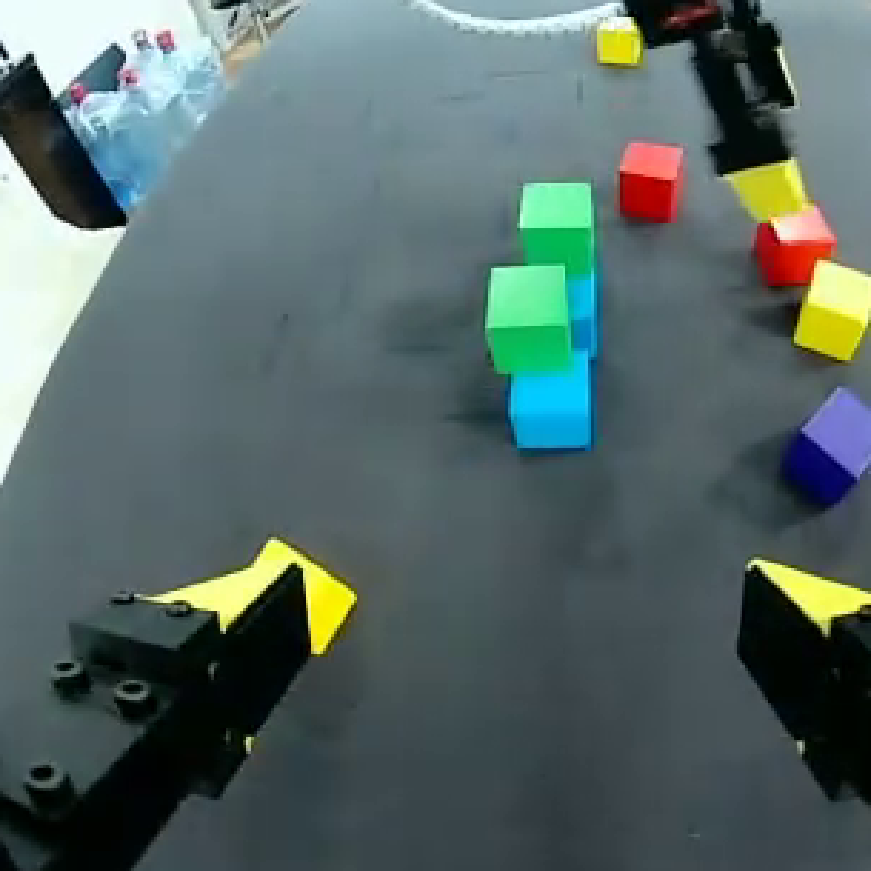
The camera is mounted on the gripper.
Is the breadth of the green cube at (529, 295) smaller than 0.041 m?
yes

Depth check: which is nearer the camera, the red cube at (649, 167) or the green cube at (529, 295)?
Should be the green cube.

From the camera's point of view, is the purple cube at (846, 435) or the yellow cube at (841, 301) farther away?
The yellow cube, I'd say.

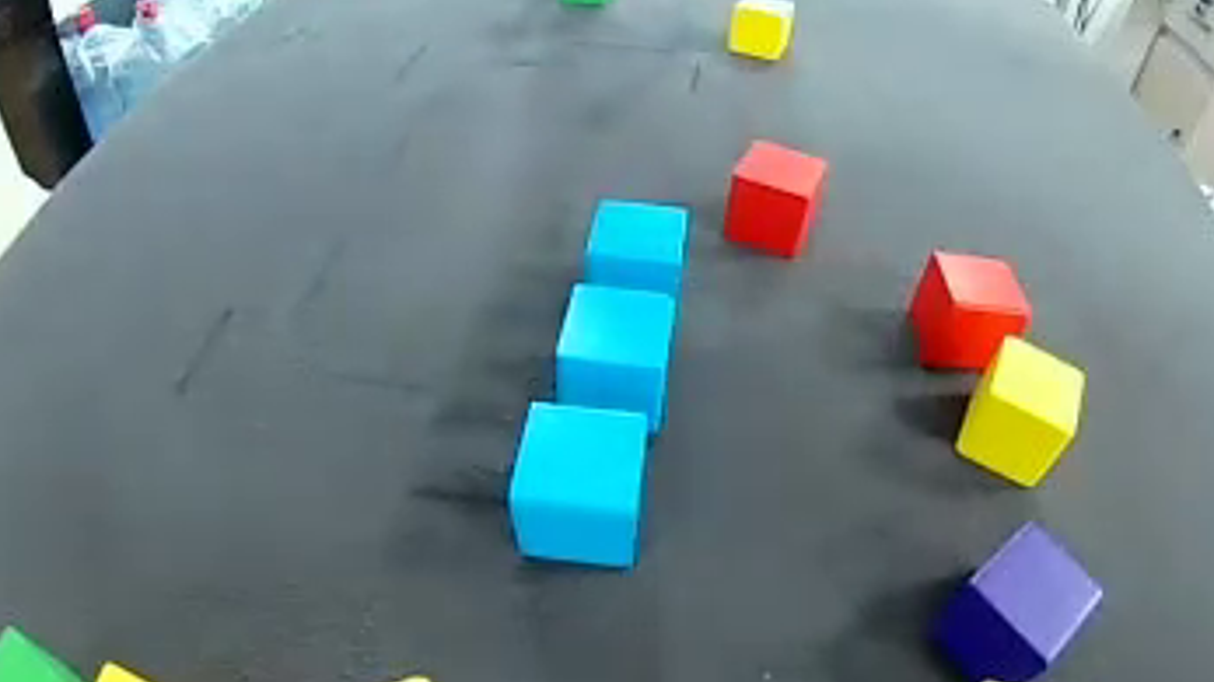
Depth check: which is nearer the camera, the blue cube at (579, 470) or the red cube at (967, 306)?
Should be the blue cube.

From the camera's point of view, is the yellow cube at (1023, 417) or the purple cube at (1023, 610) farther away?
The yellow cube, I'd say.

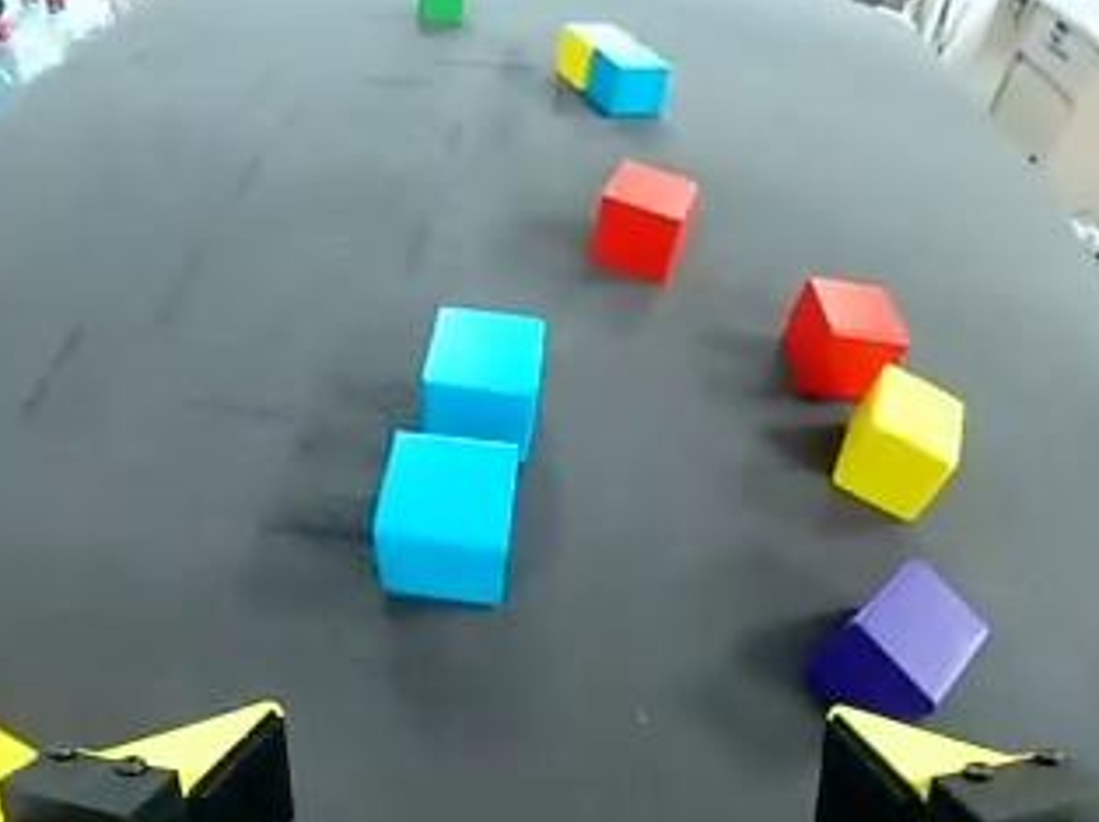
Depth check: which is nearer the camera, the purple cube at (894, 659) or the yellow cube at (904, 435)?
Should be the purple cube.

From the camera's point of view, is the red cube at (841, 337) or the blue cube at (453, 487) farther away?
The red cube, I'd say.

